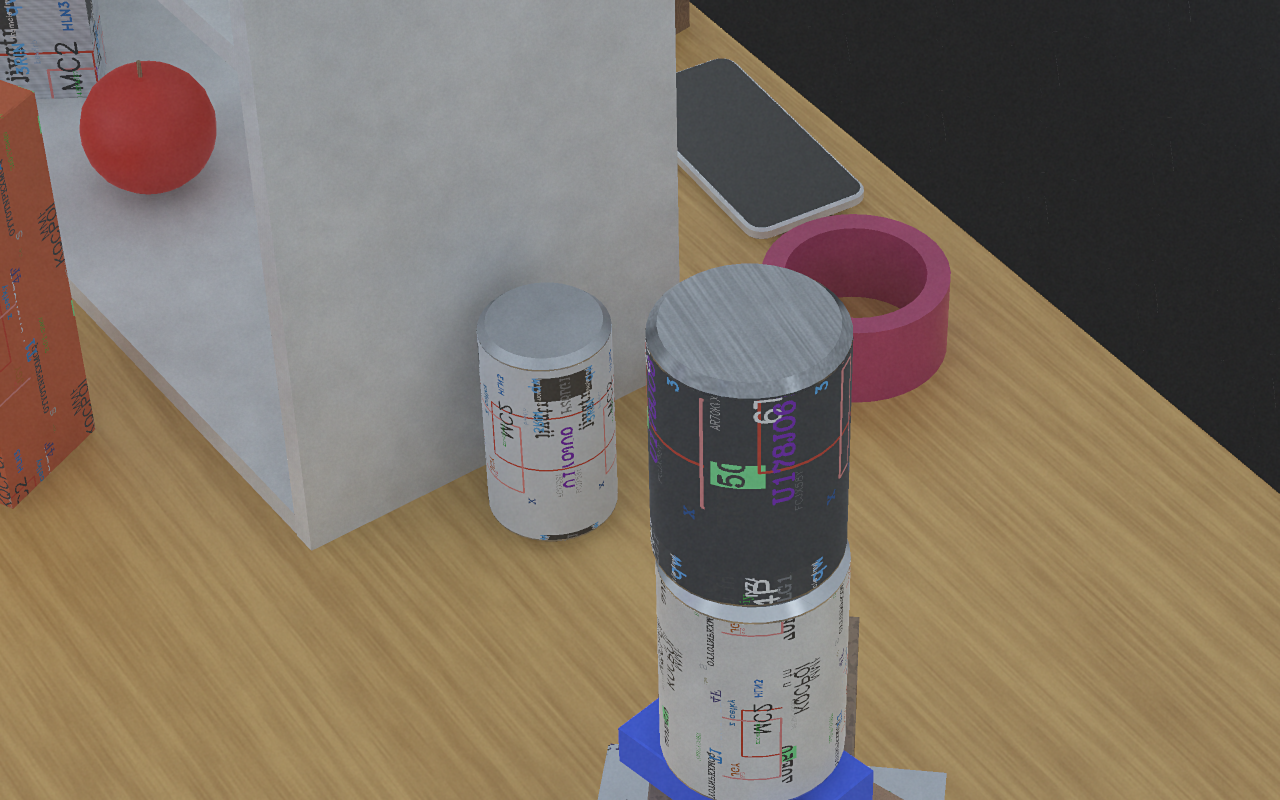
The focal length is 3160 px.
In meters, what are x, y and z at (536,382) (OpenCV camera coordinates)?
(-0.050, -0.008, 1.523)

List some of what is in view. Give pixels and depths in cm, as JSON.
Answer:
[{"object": "can", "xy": [749, 433], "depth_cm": 110.6}]

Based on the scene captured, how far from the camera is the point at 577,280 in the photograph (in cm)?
160.9

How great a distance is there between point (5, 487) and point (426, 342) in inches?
9.30

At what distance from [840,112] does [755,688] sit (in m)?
1.272

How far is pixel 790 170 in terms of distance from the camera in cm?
181.4

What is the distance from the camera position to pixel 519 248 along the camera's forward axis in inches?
61.81

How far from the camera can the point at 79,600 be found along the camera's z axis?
5.164 ft

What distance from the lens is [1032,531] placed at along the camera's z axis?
1597mm

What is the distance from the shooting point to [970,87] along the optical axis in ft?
7.357

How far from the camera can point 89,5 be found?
72.53 inches

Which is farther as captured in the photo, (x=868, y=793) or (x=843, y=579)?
(x=868, y=793)

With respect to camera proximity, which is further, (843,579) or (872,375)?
(872,375)

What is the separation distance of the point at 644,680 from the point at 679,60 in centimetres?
51.8

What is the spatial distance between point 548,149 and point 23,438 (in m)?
0.313

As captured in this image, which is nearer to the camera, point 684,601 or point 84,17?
point 684,601

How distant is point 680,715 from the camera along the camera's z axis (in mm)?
1220

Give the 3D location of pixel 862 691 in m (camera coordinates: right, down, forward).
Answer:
(0.107, 0.140, 1.516)
